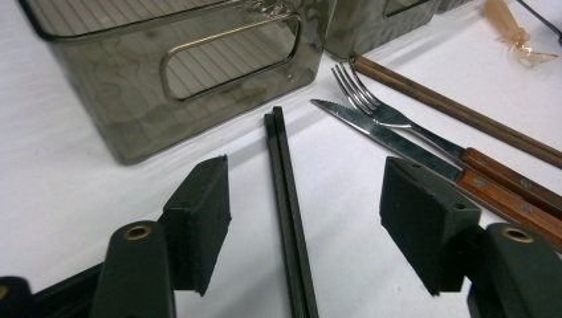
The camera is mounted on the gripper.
Which has the lower depth value, the black chopsticks at (285,199) or the point at (154,47)?
The point at (154,47)

How far does the camera sit from the point at (69,129)?
168mm

depth from camera for the point at (444,171)
178mm

What's the depth to the point at (104,160)?
158mm

Find the distance between the point at (192,259) and the camera.
69mm

What is the distance between the camera and the point at (220,126)?
184mm

From this vantage point, how far off is the point at (53,107)?
175mm

